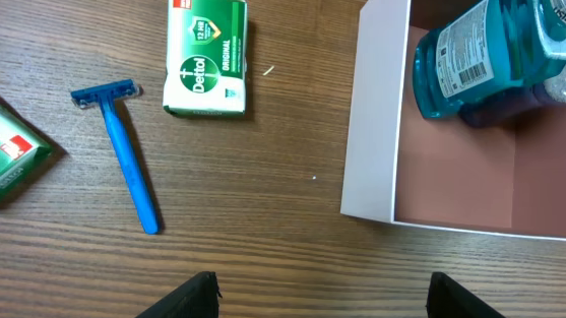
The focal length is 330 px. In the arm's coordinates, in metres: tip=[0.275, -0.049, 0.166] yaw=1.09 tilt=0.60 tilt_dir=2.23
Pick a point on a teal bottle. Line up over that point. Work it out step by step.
Teal bottle: pixel (501, 49)
Spot straight below the gripper: (262, 230)
Gap right in the picture ≈ 0.145 m
Gap up in the picture ≈ 0.125 m
Picture right, in the arm's axes = (cos(yaw), sin(yaw)) = (cos(1.09), sin(1.09)) = (0.462, 0.887)
Picture up, in the arm's axes = (-sin(yaw), cos(yaw)) = (-0.887, 0.462)
Move = gap right * picture right + gap up * picture up = 0.145 * (0.462, 0.887) + 0.125 * (-0.887, 0.462) = (-0.044, 0.186) m
Target = tip + move = (0.275, -0.049) + (-0.044, 0.186) = (0.231, 0.137) m
Length of the move = sqrt((-0.044)^2 + 0.186^2) = 0.191 m
Lined up before moving (within 0.02 m)? 0.191 >= 0.02, so no
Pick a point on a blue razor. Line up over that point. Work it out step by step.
Blue razor: pixel (102, 94)
Spot straight below the gripper: (262, 230)
Gap right in the picture ≈ -0.115 m
Gap up in the picture ≈ 0.098 m
Picture right, in the arm's axes = (cos(yaw), sin(yaw)) = (cos(1.09), sin(1.09)) = (0.462, 0.887)
Picture up, in the arm's axes = (-sin(yaw), cos(yaw)) = (-0.887, 0.462)
Move = gap right * picture right + gap up * picture up = -0.115 * (0.462, 0.887) + 0.098 * (-0.887, 0.462) = (-0.140, -0.057) m
Target = tip + move = (0.275, -0.049) + (-0.140, -0.057) = (0.135, -0.106) m
Length of the move = sqrt((-0.140)^2 + (-0.057)^2) = 0.151 m
Lined up before moving (within 0.02 m)? 0.151 >= 0.02, so no
